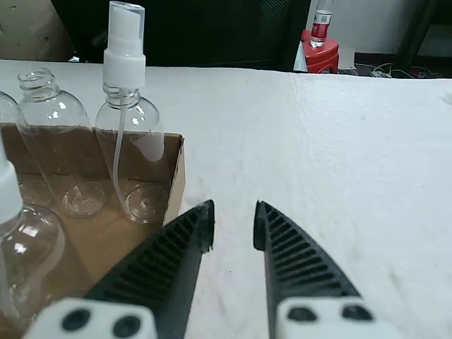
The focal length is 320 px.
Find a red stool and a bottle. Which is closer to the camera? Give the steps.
Red stool: at (322, 54), depth ≈ 159.5 cm
Bottle: at (132, 150), depth ≈ 24.6 cm
Comparison: 24.6 < 159.5
Answer: bottle
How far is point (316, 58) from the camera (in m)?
1.597
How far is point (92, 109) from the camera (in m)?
0.460
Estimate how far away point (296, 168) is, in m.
0.372
